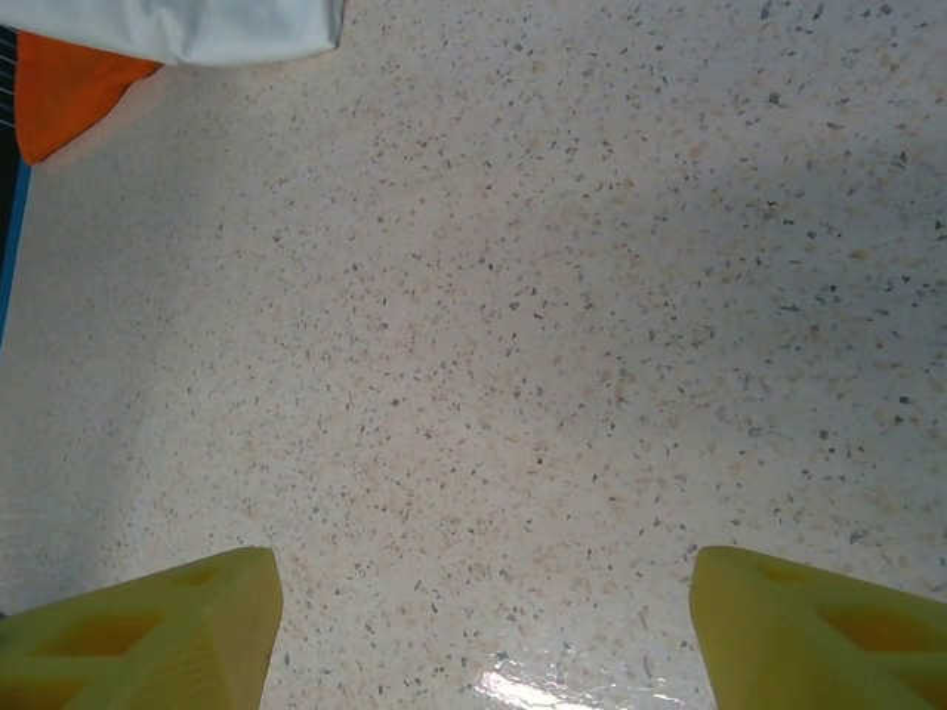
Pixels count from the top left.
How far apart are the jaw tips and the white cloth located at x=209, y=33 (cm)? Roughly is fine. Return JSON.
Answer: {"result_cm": 39}
